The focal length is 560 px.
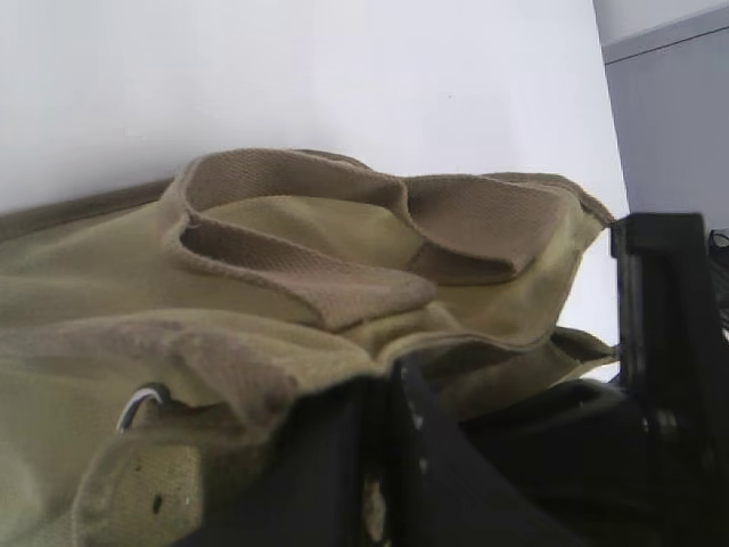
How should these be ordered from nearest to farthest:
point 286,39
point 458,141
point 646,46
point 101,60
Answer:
point 101,60
point 286,39
point 458,141
point 646,46

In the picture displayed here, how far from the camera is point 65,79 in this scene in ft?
0.90

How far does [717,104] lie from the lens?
31.06 inches

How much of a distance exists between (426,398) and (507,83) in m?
0.49

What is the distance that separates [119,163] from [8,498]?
15.9 cm

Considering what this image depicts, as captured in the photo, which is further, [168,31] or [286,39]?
[286,39]

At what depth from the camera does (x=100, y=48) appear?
28.6 cm

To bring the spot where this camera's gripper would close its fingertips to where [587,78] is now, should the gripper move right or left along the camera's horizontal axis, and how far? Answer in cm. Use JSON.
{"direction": "right", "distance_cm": 25.1}

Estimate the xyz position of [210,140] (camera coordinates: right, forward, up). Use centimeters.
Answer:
(-8.9, 32.4, 6.6)

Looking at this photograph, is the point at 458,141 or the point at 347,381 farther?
the point at 458,141

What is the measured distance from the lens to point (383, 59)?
16.65 inches

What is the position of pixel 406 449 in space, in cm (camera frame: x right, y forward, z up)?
(0.6, 8.5, -2.9)

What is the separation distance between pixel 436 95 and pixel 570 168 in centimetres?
22.0

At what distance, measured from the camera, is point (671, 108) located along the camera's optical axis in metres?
0.83

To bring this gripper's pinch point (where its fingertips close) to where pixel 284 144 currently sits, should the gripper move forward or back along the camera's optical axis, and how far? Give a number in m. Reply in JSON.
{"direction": "forward", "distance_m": 0.239}

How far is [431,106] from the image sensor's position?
45.8 centimetres

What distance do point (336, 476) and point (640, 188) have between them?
959 mm

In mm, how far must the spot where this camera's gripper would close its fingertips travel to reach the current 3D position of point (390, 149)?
326

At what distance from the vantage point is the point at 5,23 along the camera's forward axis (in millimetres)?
258

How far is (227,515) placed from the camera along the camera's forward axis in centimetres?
6.7

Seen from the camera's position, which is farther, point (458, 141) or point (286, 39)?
point (458, 141)

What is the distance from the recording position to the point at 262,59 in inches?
13.82

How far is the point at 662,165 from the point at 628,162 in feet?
0.16

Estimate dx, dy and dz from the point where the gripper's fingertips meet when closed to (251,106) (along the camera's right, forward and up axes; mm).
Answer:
(-72, 224, 126)

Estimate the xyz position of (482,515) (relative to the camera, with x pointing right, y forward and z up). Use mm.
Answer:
(14, 67, -31)

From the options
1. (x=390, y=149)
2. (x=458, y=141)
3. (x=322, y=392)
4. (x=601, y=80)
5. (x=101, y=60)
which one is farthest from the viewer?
(x=601, y=80)

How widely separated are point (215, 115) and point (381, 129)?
0.441 ft
